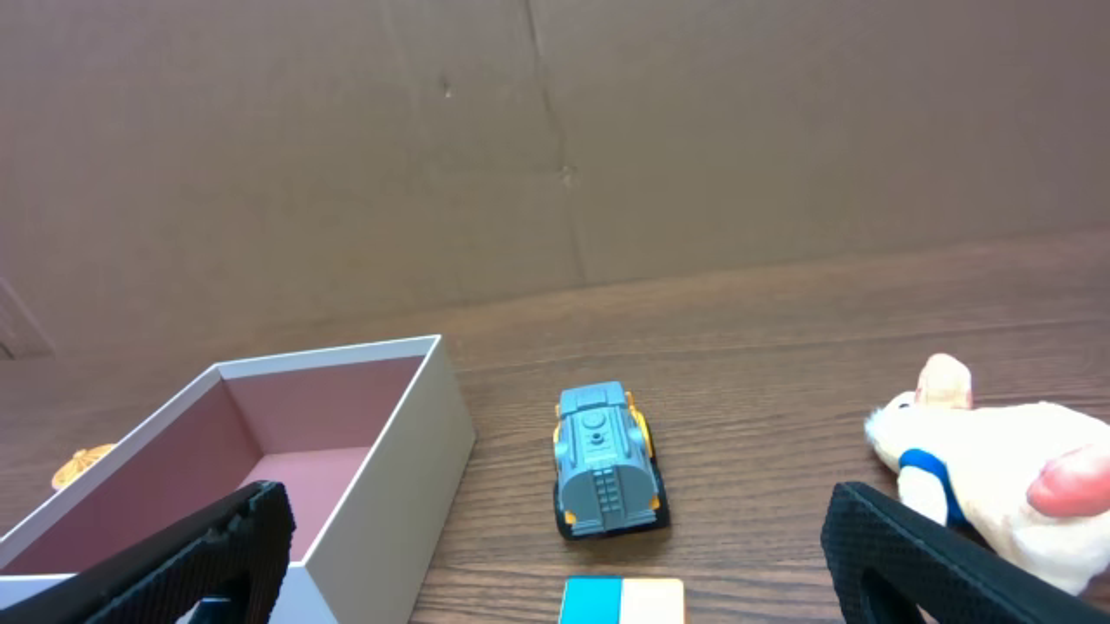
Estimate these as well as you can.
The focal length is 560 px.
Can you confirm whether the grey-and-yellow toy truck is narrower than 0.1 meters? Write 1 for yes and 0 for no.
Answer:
1
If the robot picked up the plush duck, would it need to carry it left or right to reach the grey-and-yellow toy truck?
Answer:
left
